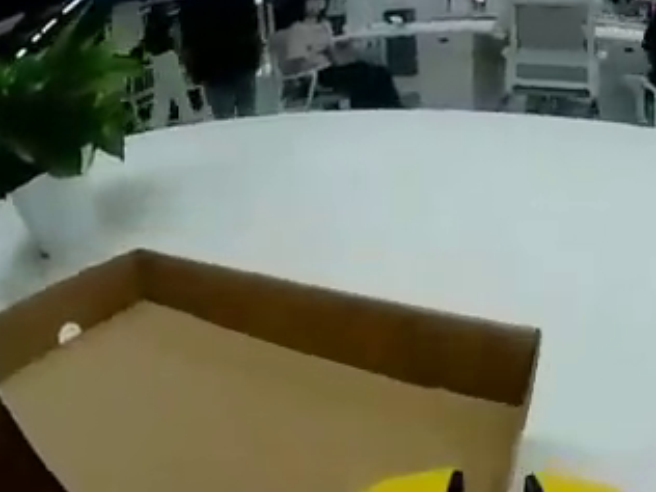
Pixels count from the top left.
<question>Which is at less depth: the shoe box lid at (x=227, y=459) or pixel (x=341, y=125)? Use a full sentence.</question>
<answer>In the depth comparison of the shoe box lid at (x=227, y=459) and pixel (x=341, y=125), the closer one is the shoe box lid at (x=227, y=459).</answer>
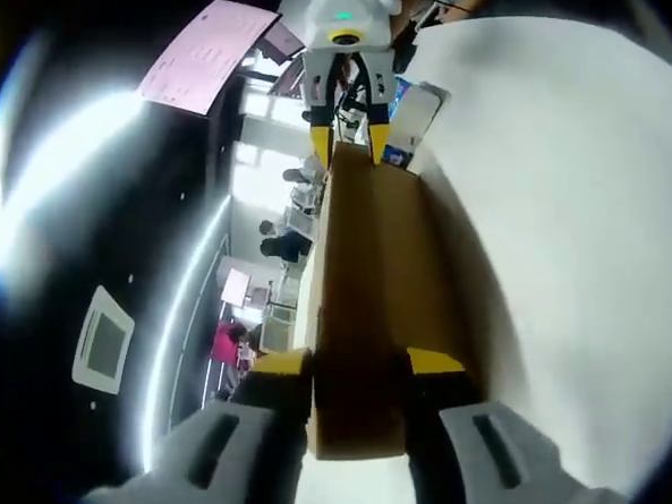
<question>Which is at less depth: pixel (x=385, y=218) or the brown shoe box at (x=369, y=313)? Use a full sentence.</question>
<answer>In the depth comparison of pixel (x=385, y=218) and the brown shoe box at (x=369, y=313), the closer one is the brown shoe box at (x=369, y=313).</answer>
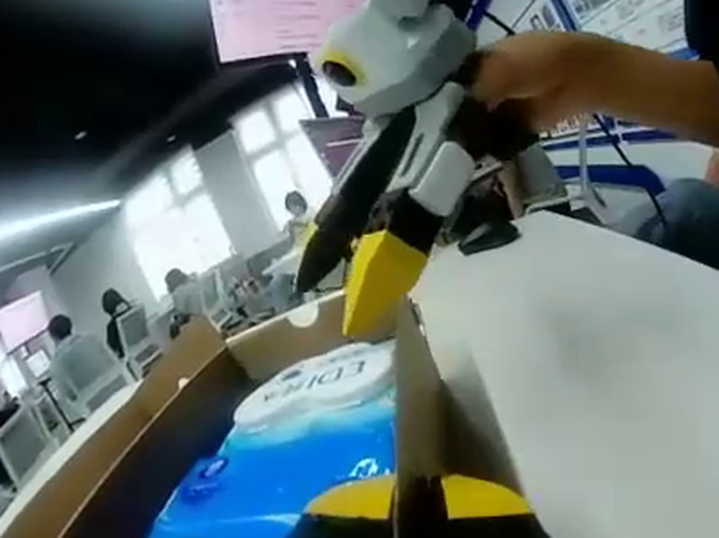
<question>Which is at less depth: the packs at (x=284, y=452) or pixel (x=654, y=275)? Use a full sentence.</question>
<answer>In the depth comparison of the packs at (x=284, y=452) and pixel (x=654, y=275), the closer one is the packs at (x=284, y=452).</answer>
